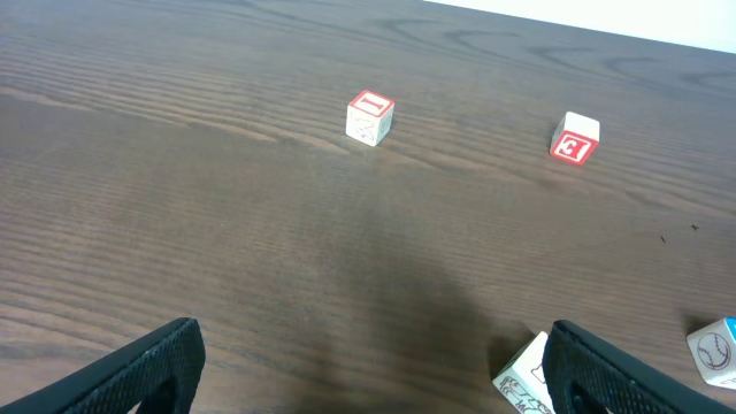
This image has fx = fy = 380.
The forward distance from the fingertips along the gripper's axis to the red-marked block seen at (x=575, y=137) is 0.241 m.
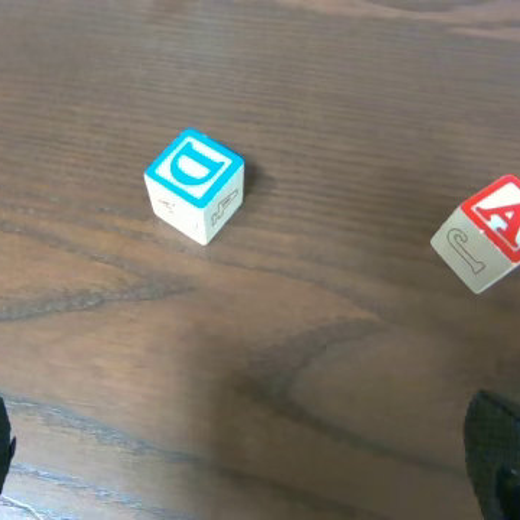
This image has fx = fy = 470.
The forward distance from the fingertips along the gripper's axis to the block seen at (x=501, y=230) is 0.089 m.
